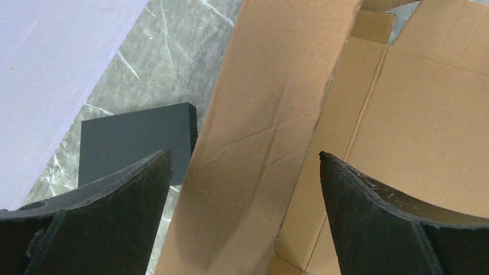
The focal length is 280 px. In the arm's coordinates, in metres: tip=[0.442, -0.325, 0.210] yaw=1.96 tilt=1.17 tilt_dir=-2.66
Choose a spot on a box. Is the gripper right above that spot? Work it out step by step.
Box: pixel (415, 102)
Going straight down, the gripper lands at: (245, 155)
Gap right in the image: about 0.143 m
Gap up in the image: about 0.077 m
Image right, in the arm's axes = (cos(yaw), sin(yaw)) = (cos(1.96), sin(1.96)) = (-0.379, 0.925)
Image up, in the arm's axes = (-sin(yaw), cos(yaw)) = (-0.925, -0.379)
Move = gap right * image right + gap up * image up = 0.143 * (-0.379, 0.925) + 0.077 * (-0.925, -0.379) = (-0.125, 0.103) m
Target = tip + move = (0.442, -0.325) + (-0.125, 0.103) = (0.317, -0.222) m
Distance to move = sqrt((-0.125)^2 + 0.103^2) = 0.162 m
Lined up (within 0.02 m)? 0.162 >= 0.02, so no
